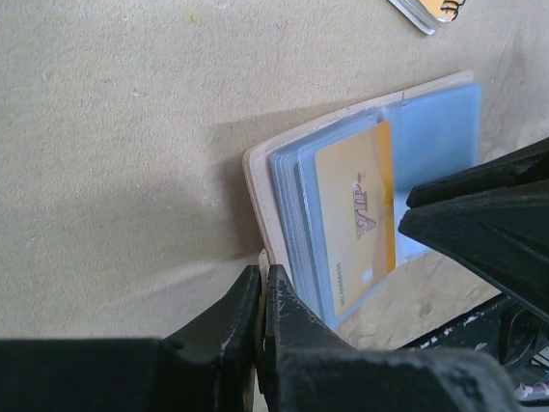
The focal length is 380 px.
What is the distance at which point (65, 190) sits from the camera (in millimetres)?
132

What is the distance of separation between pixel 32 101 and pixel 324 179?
4.19 inches

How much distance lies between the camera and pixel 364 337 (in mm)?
239

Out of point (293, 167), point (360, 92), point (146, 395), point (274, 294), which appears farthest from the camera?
point (360, 92)

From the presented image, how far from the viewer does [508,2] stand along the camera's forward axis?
216mm

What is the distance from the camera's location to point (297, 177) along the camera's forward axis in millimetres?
147

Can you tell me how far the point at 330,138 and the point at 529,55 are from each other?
18.1cm

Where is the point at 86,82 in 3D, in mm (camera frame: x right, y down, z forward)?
(-63, -41, 126)

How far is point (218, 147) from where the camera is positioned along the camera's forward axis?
0.508 feet

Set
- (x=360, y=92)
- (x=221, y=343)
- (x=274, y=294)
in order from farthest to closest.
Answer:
(x=360, y=92), (x=274, y=294), (x=221, y=343)

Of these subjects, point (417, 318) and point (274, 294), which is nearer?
point (274, 294)

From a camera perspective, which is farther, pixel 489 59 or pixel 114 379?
pixel 489 59

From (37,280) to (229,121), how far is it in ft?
0.303

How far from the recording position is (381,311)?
24.0 centimetres

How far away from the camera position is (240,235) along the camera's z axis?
0.564 feet

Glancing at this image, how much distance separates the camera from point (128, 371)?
0.032 meters

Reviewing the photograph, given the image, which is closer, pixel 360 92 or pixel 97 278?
pixel 97 278

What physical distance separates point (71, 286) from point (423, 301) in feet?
0.720

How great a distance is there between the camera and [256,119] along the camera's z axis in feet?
0.524

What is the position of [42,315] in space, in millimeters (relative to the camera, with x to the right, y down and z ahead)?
(-86, 40, 140)

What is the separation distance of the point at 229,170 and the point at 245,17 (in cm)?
6.0

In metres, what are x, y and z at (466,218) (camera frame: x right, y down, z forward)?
(0.083, 0.005, 0.160)

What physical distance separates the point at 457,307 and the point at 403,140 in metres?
0.168
